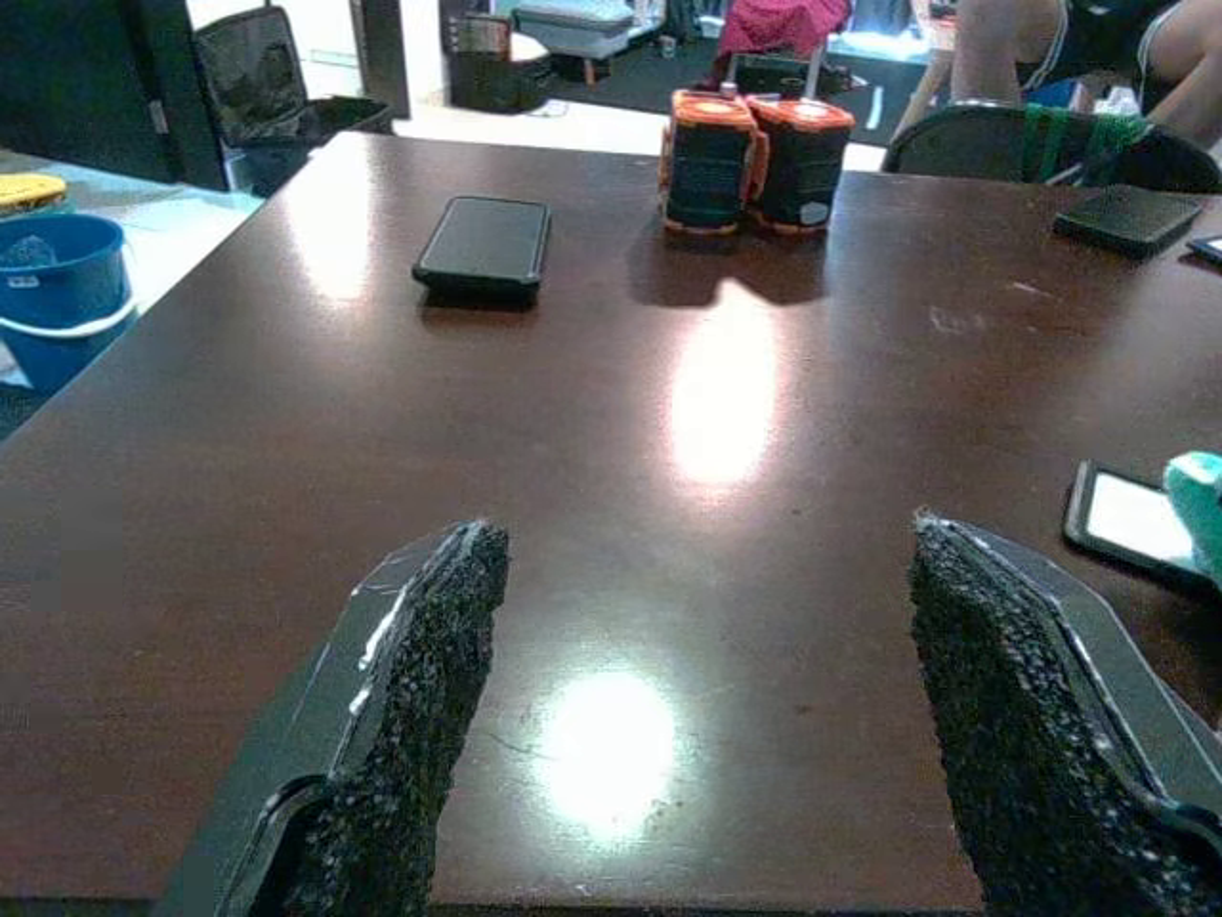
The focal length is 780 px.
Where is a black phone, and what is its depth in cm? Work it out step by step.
Pixel: (485, 247)
Opposite edges: (429, 242), (543, 254)
Span in pixels = sqrt((543 - 429)**2 + (254 - 242)**2) = 115 px
True span ~ 7.2 cm
Depth = focal length * true span / span in pixels = 780 * 7.2 / 115 = 48.8 cm
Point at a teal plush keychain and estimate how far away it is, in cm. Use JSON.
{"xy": [1194, 472], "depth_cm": 29.5}
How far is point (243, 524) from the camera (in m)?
0.288
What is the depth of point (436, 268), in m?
0.449
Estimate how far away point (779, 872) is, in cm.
19.8
